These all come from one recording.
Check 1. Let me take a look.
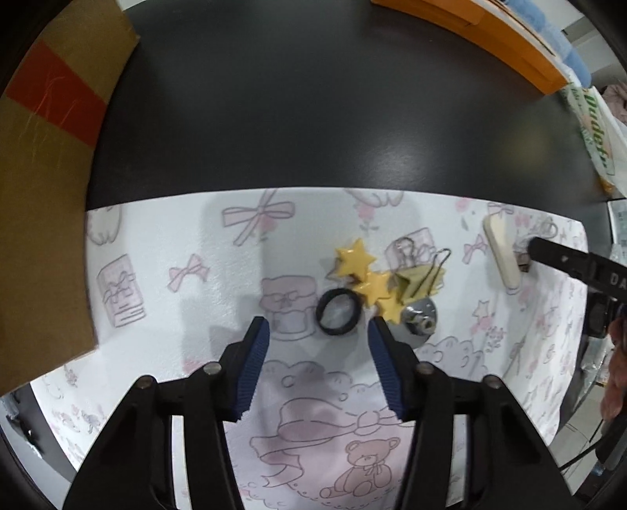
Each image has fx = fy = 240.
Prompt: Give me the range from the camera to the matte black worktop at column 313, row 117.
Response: 5.3 in.

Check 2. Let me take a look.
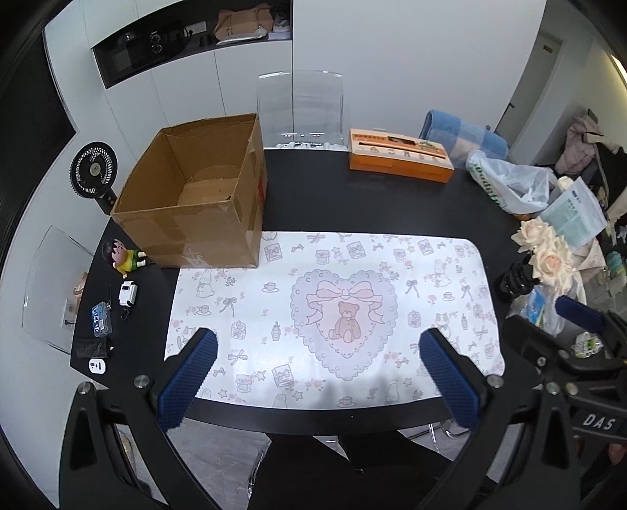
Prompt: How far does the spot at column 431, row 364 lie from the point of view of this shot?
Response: 3.8 in.

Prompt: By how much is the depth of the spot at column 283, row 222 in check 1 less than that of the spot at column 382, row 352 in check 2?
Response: 12.9 in.

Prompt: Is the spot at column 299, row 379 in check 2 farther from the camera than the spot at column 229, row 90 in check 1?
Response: Yes.

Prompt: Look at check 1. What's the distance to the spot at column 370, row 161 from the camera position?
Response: 5.5 in.

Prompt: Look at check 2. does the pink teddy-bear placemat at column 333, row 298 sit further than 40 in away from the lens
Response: No.

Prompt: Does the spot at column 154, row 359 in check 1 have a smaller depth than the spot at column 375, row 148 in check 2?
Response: Yes.

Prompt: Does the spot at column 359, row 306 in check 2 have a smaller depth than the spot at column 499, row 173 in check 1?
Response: No.

